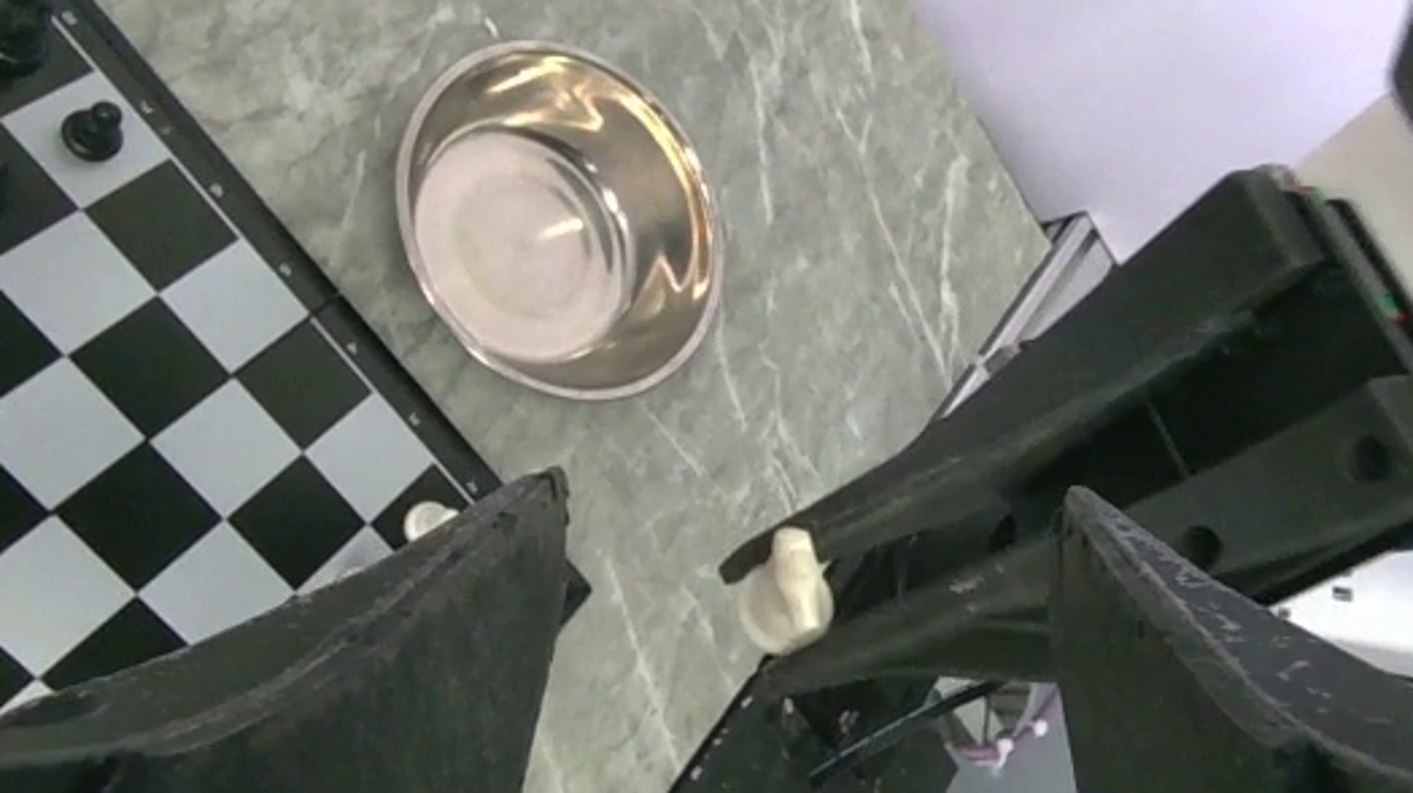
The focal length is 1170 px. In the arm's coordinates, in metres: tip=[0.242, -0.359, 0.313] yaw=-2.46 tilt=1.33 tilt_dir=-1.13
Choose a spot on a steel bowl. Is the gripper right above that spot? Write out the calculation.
Steel bowl: at (556, 217)
Going straight down, the gripper lands at: (160, 648)
Error right in the picture ≈ 0.113 m
Error up in the picture ≈ 0.182 m
Picture right, in the arm's axes = (cos(yaw), sin(yaw)) = (cos(-2.46), sin(-2.46)) = (-0.777, -0.630)
Picture up, in the arm's axes = (-sin(yaw), cos(yaw)) = (0.630, -0.777)
Move = error right × picture right + error up × picture up = 0.113 × (-0.777, -0.630) + 0.182 × (0.630, -0.777) = (0.027, -0.213) m
Target = tip + move = (0.242, -0.359) + (0.027, -0.213) = (0.269, -0.572) m
Length of the move = √(0.027² + (-0.213)²) = 0.215 m
Lined up (within 0.02 m)? 0.215 ≥ 0.02, so no
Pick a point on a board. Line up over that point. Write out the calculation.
Board: at (79, 432)
Going straight down, the gripper lands at: (160, 648)
Error right in the picture ≈ -0.034 m
Error up in the picture ≈ 0.057 m
Picture right, in the arm's axes = (cos(yaw), sin(yaw)) = (cos(-2.46), sin(-2.46)) = (-0.777, -0.630)
Picture up, in the arm's axes = (-sin(yaw), cos(yaw)) = (0.630, -0.777)
Move = error right × picture right + error up × picture up = -0.034 × (-0.777, -0.630) + 0.057 × (0.630, -0.777) = (0.062, -0.023) m
Target = tip + move = (0.242, -0.359) + (0.062, -0.023) = (0.304, -0.382) m
Length of the move = √(0.062² + (-0.023)²) = 0.066 m
Lined up before the move (within 0.02 m)? 0.066 ≥ 0.02, so no
